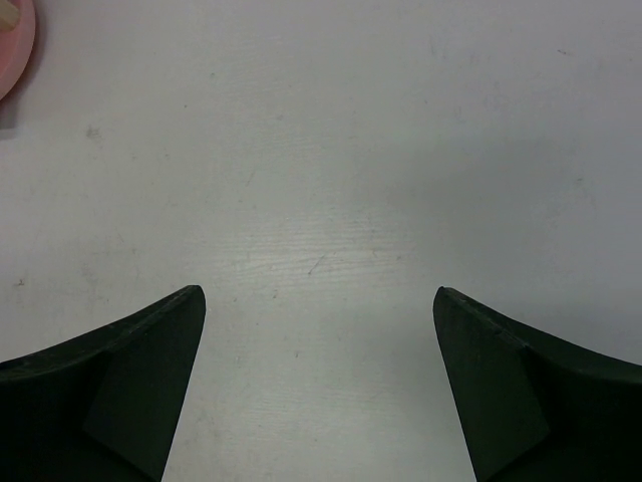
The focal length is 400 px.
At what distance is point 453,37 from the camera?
1.072 ft

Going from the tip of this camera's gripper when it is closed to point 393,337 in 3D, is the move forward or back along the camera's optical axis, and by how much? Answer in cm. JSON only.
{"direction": "forward", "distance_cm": 16.2}

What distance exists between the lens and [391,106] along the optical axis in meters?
0.332

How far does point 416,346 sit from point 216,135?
0.257 m

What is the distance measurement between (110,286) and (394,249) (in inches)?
10.60

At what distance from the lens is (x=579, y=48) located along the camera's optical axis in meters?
0.303

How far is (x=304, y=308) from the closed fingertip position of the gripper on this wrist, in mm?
185

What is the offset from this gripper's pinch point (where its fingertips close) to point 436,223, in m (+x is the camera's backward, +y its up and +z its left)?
(-0.164, 0.032, -0.096)

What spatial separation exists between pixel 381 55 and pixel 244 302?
0.244 metres

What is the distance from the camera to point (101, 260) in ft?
1.252

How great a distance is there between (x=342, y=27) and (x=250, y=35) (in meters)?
0.089

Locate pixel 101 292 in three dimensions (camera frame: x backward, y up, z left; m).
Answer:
(-0.378, -0.051, 0.209)

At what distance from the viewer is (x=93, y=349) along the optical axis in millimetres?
85

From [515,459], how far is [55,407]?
92 millimetres

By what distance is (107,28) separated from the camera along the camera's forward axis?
41.2cm

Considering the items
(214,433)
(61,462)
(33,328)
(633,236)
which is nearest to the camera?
(61,462)

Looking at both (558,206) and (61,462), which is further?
(558,206)

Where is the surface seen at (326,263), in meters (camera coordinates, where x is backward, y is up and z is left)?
(-0.330, -0.020, -0.006)

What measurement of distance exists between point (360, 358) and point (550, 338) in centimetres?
23.6

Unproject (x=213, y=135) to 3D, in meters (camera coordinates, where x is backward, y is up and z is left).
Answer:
(-0.369, 0.098, 0.099)

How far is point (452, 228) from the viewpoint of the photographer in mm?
310

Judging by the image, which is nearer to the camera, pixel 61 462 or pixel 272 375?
pixel 61 462

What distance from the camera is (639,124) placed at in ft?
0.944

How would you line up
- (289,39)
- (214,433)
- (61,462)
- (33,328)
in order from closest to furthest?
(61,462) < (214,433) < (289,39) < (33,328)

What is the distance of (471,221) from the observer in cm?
30.7

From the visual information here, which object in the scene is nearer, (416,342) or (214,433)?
(416,342)

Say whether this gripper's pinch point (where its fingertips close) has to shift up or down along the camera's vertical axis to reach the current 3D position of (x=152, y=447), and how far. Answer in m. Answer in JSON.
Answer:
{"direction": "down", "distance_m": 0.037}
